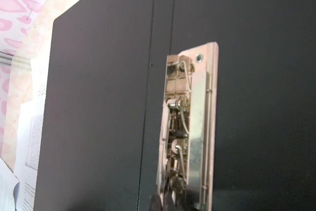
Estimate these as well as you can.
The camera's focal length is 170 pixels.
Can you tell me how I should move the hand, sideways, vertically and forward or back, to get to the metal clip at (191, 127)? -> Right 20mm / up 34mm / forward 21mm.
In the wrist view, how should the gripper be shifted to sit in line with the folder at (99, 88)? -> Left 61mm / up 27mm.
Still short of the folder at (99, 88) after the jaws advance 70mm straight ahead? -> Yes.
